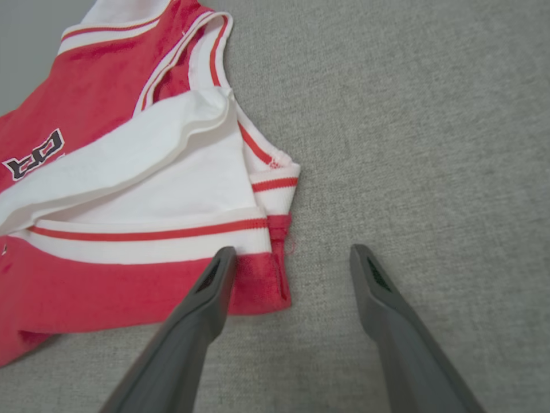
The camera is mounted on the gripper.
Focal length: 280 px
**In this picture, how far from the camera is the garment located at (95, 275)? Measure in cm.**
It's 13.1 centimeters away.

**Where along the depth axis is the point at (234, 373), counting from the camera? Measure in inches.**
The camera is 3.9 inches from the point at (234, 373).

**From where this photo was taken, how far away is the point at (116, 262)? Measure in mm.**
Its depth is about 129 millimeters.

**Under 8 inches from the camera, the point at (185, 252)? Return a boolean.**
True

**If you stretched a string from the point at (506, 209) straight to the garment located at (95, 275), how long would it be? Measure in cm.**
My estimate is 16.2 centimeters.

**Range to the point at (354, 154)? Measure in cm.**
Looks like 11.1 centimeters.

